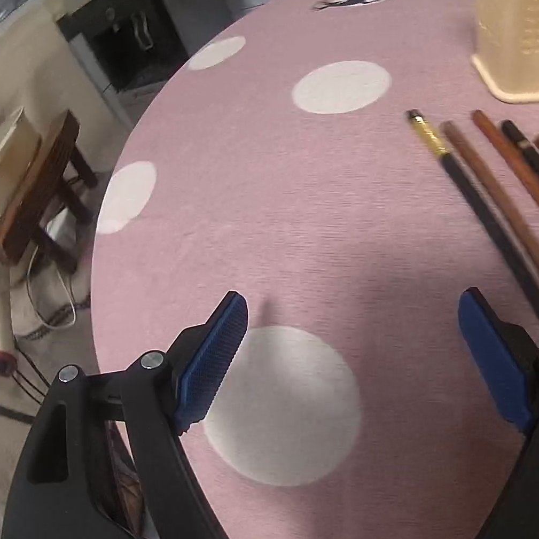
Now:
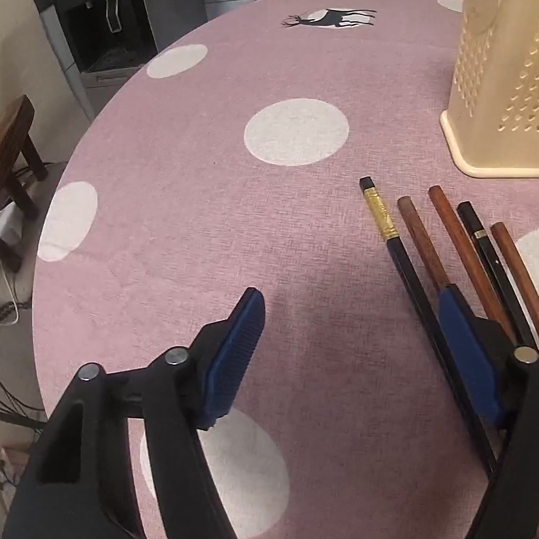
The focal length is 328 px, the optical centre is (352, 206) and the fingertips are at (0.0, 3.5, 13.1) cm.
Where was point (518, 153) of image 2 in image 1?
out of view
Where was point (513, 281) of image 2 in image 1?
out of view
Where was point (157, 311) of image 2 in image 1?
[221, 252]
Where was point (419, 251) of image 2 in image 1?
[469, 165]
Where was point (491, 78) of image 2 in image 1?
[507, 5]
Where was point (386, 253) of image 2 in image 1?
[439, 169]
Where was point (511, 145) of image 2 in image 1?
out of view
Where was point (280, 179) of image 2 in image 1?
[331, 124]
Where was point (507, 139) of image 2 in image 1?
[534, 63]
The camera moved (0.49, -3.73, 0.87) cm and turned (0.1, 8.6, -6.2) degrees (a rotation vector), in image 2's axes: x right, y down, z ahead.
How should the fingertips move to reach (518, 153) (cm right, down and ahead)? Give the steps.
Same point in image 1: out of view, so can't triangulate
Depth ≈ 17.5 cm
Right of the camera ≈ 9.8 cm
Down from the camera ≈ -3.1 cm
Offset = (right, down, depth) − fingertips = (9.8, -3.1, 17.5) − (0.0, 3.5, 13.1) = (9.8, -6.6, 4.4) cm
Would closing now pinch that exact spot? no
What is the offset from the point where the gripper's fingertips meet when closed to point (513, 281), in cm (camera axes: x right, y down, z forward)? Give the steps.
Same point in image 1: out of view, so can't triangulate
Depth ≈ 14.9 cm
Right of the camera ≈ 8.2 cm
Down from the camera ≈ 3.8 cm
Offset = (right, down, depth) − fingertips = (8.2, 3.8, 14.9) − (0.0, 3.5, 13.1) = (8.2, 0.3, 1.8) cm
Would closing now pinch that exact spot? no
